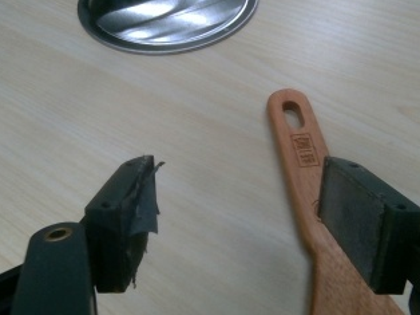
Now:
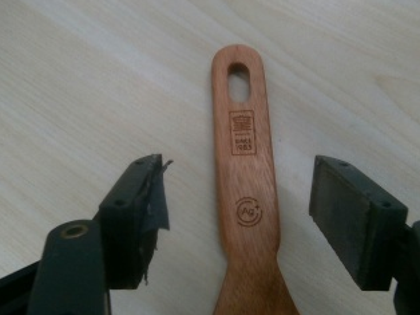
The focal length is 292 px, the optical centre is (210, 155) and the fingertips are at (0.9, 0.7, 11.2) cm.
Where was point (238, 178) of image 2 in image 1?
[309, 184]
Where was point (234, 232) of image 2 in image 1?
[316, 228]
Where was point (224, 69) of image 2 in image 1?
[279, 105]
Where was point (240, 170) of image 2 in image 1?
[309, 178]
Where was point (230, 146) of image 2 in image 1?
[297, 161]
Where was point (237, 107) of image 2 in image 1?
[296, 132]
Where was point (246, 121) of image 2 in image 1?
[306, 141]
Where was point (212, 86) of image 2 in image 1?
[269, 119]
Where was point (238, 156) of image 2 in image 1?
[305, 167]
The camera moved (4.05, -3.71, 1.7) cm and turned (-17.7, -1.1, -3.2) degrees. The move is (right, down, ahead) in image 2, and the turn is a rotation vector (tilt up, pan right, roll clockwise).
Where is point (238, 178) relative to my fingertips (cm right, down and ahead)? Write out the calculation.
In image 1: (309, 184)
Lens distortion: small
With the camera's turn undone = (309, 184) rotated by (17.7, 1.1, 3.2) degrees = (318, 99)
Parallax in x = 318 − 238 = 80 px
Pixels from centre = 318 − 210 = 108 px
Depth = (focal length × move right − pixels from centre × move ahead) ÷ parallax = (292 × 4.05 − 108 × 1.7) ÷ 80 = (1182.6 − 183.6) ÷ 80 = 999 ÷ 80 = 12.5 cm
Right of the camera = (x − centre x) × depth ÷ focal length = (238 − 210) × 12.5 ÷ 292 = 1.2 cm
Down from the camera = (y − centre y) × depth ÷ focal length = (178 − 155) × 12.5 ÷ 292 = 1.0 cm
Offset = (right, down, depth) − fingertips = (1.2, 1.0, 12.5) − (0.9, 0.7, 11.2) = (0.3, 0.3, 1.3) cm
Between the fingers? maybe
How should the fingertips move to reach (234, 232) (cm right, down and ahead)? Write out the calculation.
In image 1: (316, 228)
Lens distortion: small
With the camera's turn undone = (316, 228) rotated by (17.7, 1.1, 3.2) degrees = (317, 142)
Parallax in y = 142 − 232 = -90 px
Pixels from centre = 142 − 155 = -13 px
Depth = (focal length × move down − pixels from centre × move ahead) ÷ parallax = (292 × (-3.71) − (-13) × 1.7) ÷ (-90) = (-1083.32 − (-22.1)) ÷ (-90) = -1061.22 ÷ (-90) = 11.8 cm
Right of the camera = (x − centre x) × depth ÷ focal length = (234 − 210) × 11.8 ÷ 292 = 1.0 cm
Down from the camera = (y − centre y) × depth ÷ focal length = (232 − 155) × 11.8 ÷ 292 = 3.1 cm
Offset = (right, down, depth) − fingertips = (1.0, 3.1, 11.8) − (0.9, 0.7, 11.2) = (0.1, 2.4, 0.6) cm
Between the fingers? no
